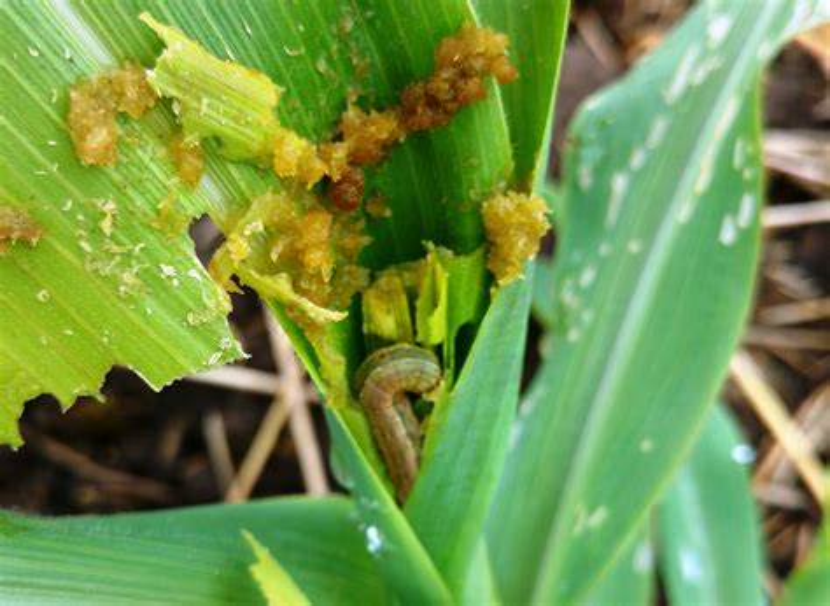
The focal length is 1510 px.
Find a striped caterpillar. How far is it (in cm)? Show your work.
Location: (396, 405)
Opposite edges: (396, 345), (400, 501)
Size in pixels = sqrt((400 - 396)^2 + (501 - 345)^2) = 156 px
Real size: about 2.2 cm
Depth = focal length * real size / size in pixels = 1510 * 2.2 / 156 = 21.3 cm
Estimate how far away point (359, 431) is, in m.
0.220
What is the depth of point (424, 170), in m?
0.210
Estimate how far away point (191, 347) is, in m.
0.203
